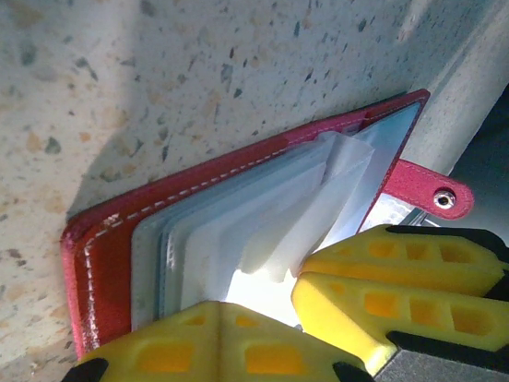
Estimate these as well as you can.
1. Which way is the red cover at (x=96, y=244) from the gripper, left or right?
Hmm, left.
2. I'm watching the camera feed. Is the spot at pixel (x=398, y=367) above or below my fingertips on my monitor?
The spot at pixel (x=398, y=367) appears below the fingertips in the photo.
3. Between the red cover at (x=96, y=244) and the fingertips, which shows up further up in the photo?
In the photo, the red cover at (x=96, y=244) appears further up.
